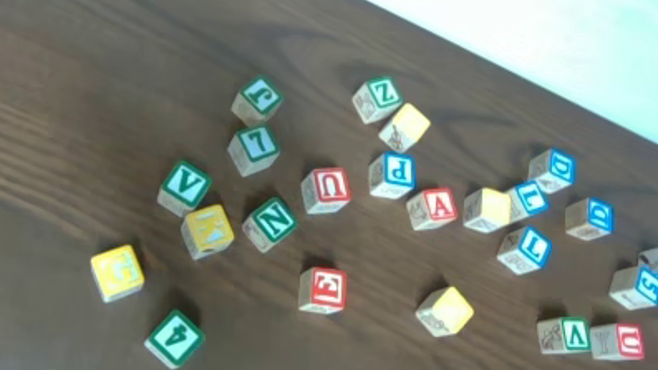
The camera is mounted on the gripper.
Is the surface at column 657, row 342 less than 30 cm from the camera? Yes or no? No
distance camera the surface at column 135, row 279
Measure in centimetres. 36.8 cm
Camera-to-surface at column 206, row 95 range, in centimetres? 47.9 cm
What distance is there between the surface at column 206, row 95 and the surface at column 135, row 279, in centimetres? 18.6 cm
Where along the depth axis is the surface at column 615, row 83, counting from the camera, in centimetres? 63.2 cm
